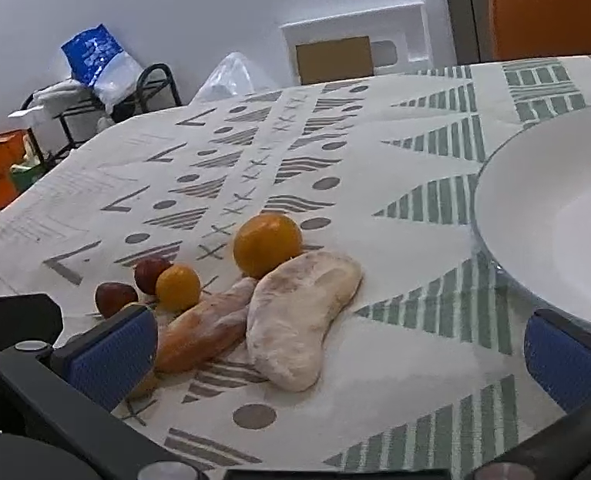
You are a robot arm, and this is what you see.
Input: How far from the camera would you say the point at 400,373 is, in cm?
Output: Maybe 23.4 cm.
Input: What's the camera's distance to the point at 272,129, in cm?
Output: Estimated at 50.0 cm.
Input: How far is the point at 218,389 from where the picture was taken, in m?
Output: Approximately 0.256 m.
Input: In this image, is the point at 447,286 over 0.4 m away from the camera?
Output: no
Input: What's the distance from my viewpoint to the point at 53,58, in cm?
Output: It's 207.0 cm away.
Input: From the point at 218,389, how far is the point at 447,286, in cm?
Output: I'd say 11.7 cm.
